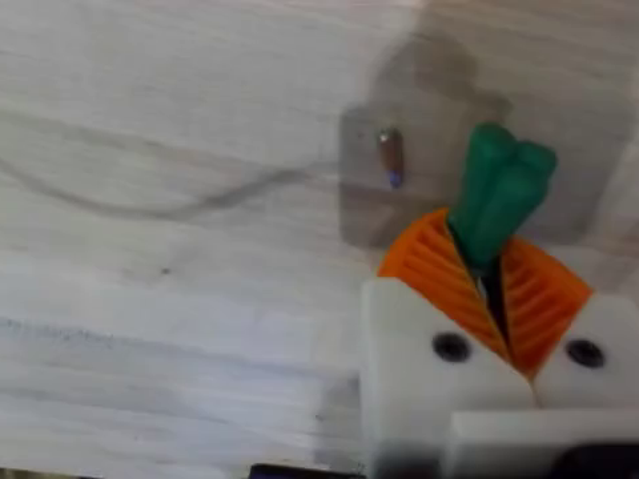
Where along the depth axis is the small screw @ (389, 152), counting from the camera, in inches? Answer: 6.7 in.
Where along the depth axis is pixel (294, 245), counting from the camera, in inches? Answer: 8.3 in.
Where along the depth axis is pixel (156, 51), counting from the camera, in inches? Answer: 6.2 in.
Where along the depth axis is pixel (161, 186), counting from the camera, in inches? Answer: 7.7 in.
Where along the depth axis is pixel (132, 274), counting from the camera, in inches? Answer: 9.0 in.
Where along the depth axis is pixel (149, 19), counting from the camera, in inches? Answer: 5.9 in.
